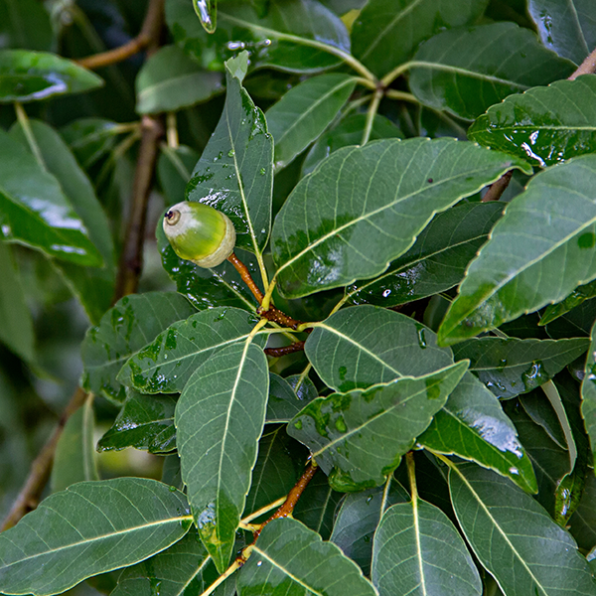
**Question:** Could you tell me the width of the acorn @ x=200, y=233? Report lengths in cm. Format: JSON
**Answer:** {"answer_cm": 1.4}

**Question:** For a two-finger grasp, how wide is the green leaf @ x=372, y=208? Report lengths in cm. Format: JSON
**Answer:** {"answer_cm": 2.7}

